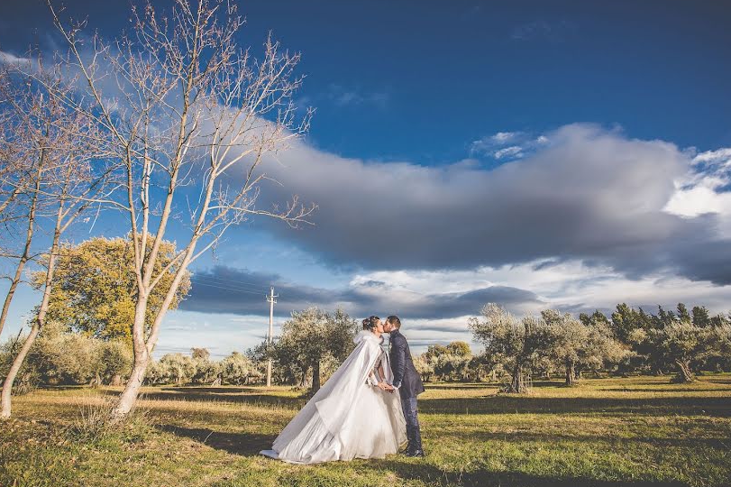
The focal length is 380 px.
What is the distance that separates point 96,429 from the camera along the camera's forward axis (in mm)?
9380

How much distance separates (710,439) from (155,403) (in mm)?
25255

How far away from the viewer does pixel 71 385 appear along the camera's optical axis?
150 feet

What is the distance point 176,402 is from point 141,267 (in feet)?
51.9

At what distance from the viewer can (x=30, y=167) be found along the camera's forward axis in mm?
13274

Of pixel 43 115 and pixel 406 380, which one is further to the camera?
pixel 43 115

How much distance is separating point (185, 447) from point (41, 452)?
2691 millimetres

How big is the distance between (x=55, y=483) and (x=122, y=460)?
158 centimetres

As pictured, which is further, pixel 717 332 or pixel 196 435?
pixel 717 332

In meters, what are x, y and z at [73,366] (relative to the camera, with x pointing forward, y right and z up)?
(36.34, -27.23, -11.57)

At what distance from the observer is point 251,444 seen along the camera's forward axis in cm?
1029

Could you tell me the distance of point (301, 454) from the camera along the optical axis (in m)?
8.02

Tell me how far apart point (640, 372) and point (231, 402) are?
67.4 meters

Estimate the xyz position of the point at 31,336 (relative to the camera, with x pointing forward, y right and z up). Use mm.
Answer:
(13647, -11619, -3283)

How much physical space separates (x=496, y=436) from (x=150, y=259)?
1154 cm

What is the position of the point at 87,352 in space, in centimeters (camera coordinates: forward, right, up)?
(3823, -2725, -1076)

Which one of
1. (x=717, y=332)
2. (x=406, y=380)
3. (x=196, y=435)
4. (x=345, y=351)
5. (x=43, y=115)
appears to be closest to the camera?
(x=406, y=380)

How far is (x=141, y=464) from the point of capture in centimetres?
766

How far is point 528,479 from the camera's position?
6654mm

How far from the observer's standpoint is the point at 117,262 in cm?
3884

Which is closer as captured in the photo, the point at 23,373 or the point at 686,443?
the point at 686,443

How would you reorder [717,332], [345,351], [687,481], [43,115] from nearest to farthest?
1. [687,481]
2. [43,115]
3. [345,351]
4. [717,332]

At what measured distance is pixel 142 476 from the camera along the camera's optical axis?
695 cm
